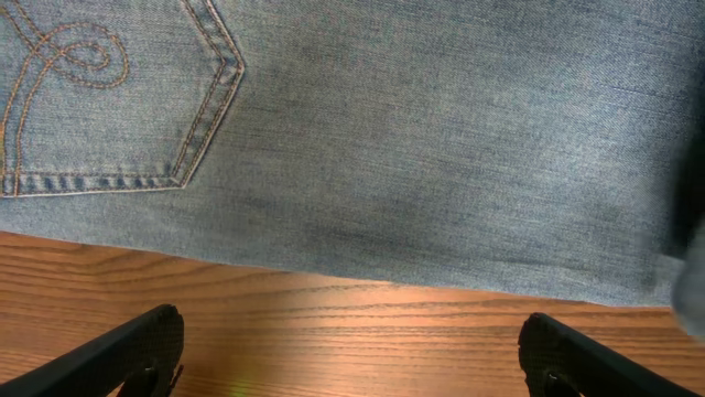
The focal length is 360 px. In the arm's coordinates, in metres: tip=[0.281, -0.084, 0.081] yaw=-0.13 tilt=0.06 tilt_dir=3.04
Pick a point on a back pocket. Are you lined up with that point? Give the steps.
Back pocket: at (100, 100)
Where the gripper would land: (363, 187)
Offset right in the image ≈ -0.117 m
Offset up in the image ≈ 0.041 m
Image right, in the arm's axes = (cos(yaw), sin(yaw)) = (cos(-0.13), sin(-0.13)) = (0.992, -0.130)
Image up, in the arm's axes = (-sin(yaw), cos(yaw)) = (0.130, 0.992)
Move = offset right · image right + offset up · image up = -0.117 · (0.992, -0.130) + 0.041 · (0.130, 0.992) = (-0.111, 0.056) m
New position = tip + move = (0.281, -0.084) + (-0.111, 0.056) = (0.170, -0.028) m
Length of the move = √((-0.111)² + 0.056²) = 0.124 m
Lined up (within 0.02 m)? 0.124 ≥ 0.02, so no
